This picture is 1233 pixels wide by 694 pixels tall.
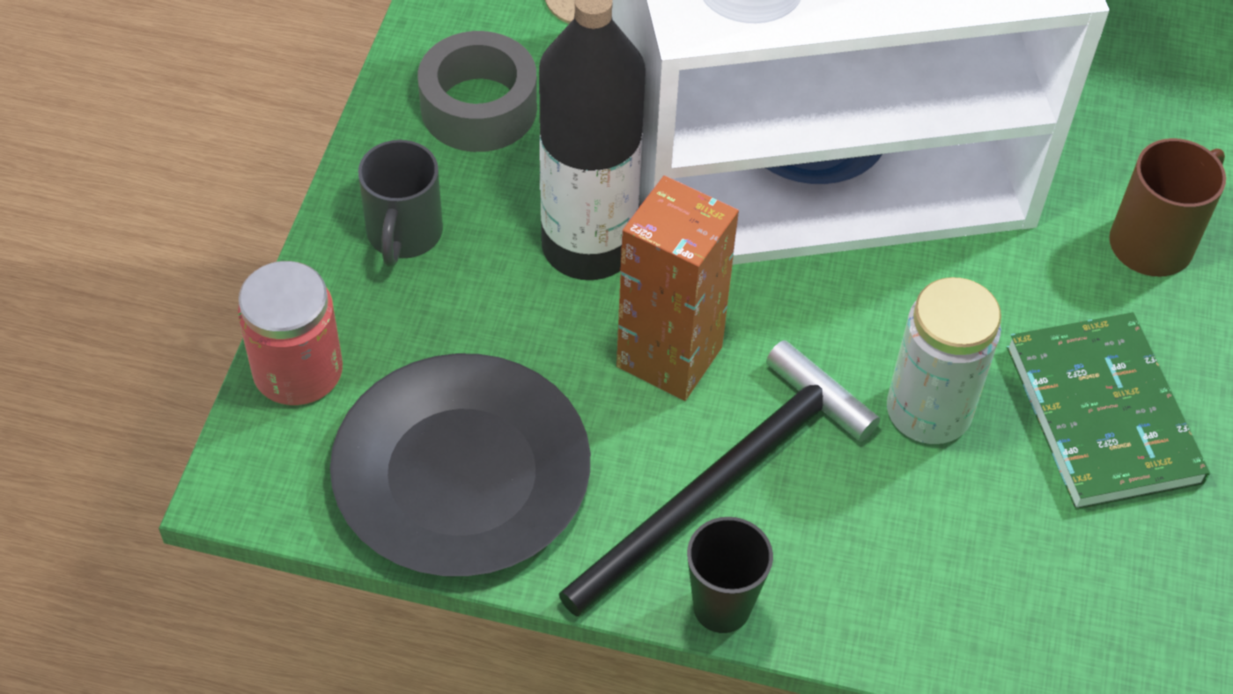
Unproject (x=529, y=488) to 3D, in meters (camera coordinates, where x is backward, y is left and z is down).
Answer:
(-1.587, 0.073, 0.119)

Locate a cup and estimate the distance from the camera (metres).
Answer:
[727,566], 1.523 metres

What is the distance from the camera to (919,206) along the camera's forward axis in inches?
69.18

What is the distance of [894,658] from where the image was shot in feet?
4.953

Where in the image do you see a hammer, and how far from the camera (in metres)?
(727, 471), 1.577 metres

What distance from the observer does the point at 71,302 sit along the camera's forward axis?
269.0 cm

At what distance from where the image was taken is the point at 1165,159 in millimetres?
1715

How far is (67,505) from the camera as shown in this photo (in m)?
2.502

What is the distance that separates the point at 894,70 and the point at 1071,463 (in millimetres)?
379

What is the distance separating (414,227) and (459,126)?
0.133 meters

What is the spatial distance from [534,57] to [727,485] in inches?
20.87

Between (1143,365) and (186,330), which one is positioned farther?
(186,330)

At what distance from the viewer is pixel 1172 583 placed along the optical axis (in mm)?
1554

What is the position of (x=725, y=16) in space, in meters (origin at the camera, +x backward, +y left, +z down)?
(-1.514, -0.087, -0.266)

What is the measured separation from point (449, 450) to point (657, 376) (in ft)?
0.628

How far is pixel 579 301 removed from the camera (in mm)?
1703

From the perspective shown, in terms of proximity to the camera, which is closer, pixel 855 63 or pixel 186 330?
pixel 855 63

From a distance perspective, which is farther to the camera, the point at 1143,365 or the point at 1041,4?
the point at 1143,365

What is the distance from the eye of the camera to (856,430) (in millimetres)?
1609
